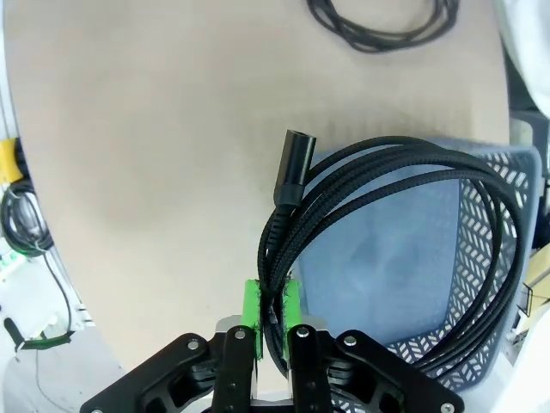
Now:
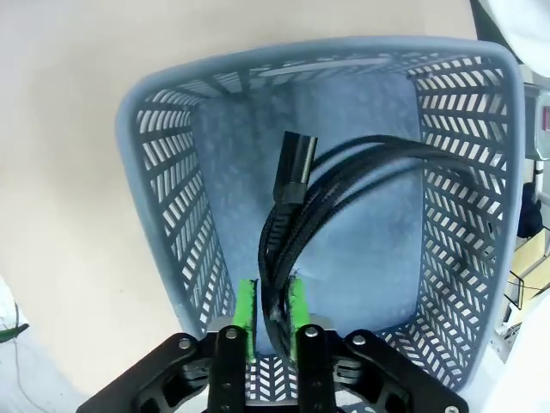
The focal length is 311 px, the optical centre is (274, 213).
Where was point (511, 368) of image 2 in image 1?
[520, 371]
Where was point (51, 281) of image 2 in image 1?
[137, 300]
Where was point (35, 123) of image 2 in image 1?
[133, 161]
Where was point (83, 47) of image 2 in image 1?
[186, 98]
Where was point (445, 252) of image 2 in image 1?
[472, 275]
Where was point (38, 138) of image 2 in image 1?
[136, 176]
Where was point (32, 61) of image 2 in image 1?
[128, 102]
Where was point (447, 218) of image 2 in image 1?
[475, 250]
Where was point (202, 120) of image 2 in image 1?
hidden
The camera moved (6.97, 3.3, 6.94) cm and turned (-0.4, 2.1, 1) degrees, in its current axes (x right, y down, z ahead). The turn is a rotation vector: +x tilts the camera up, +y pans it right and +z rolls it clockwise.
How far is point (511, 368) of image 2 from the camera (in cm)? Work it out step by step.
Same point in image 1: (520, 371)
Lens distortion: too large to triangulate
Depth ≈ 45.9 cm
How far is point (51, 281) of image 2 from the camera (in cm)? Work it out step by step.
Same point in image 1: (137, 300)
Lens distortion: too large to triangulate
Depth ≈ 28.6 cm
